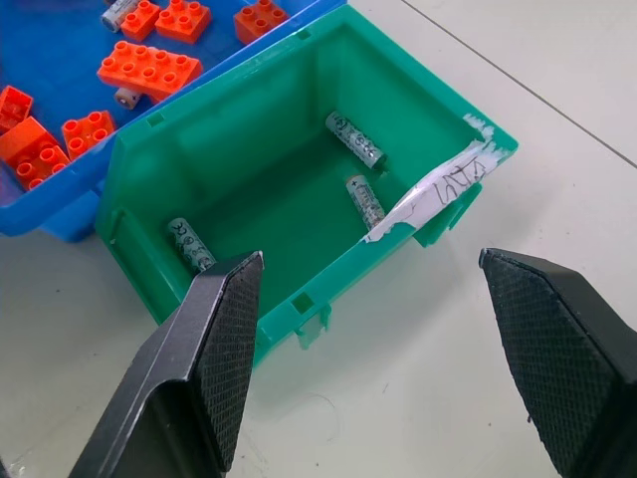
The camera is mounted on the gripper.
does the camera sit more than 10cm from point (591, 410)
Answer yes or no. No.
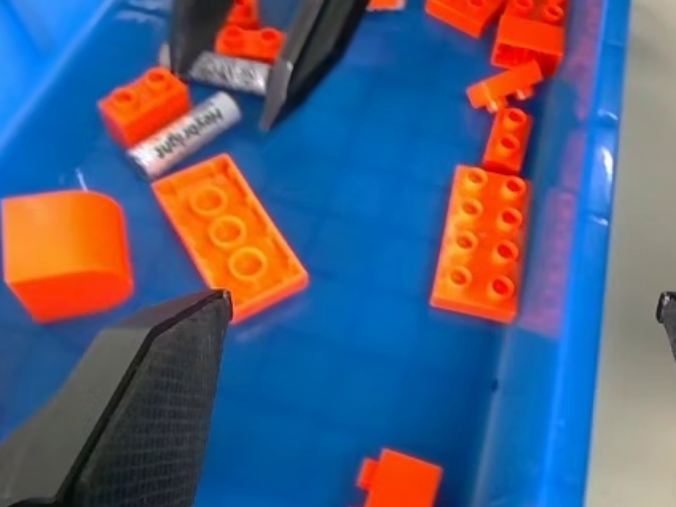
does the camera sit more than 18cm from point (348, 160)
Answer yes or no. Yes.
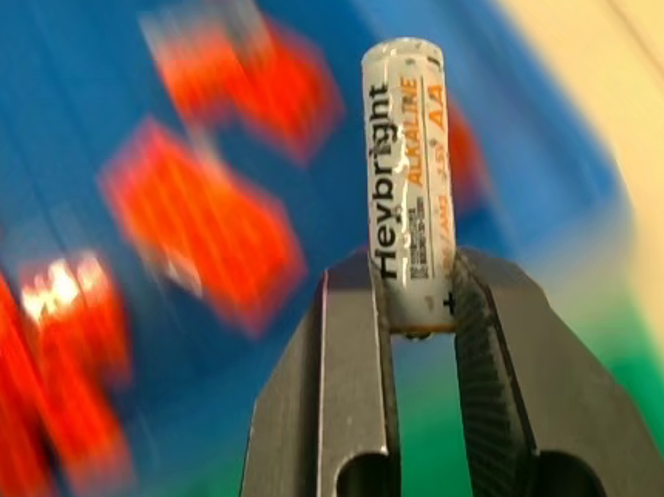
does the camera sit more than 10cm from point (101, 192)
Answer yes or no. Yes.
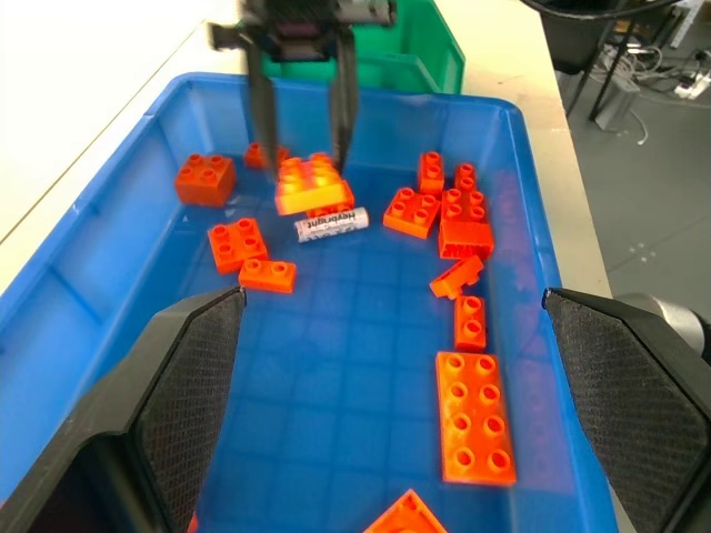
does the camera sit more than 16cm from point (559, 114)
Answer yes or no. Yes.
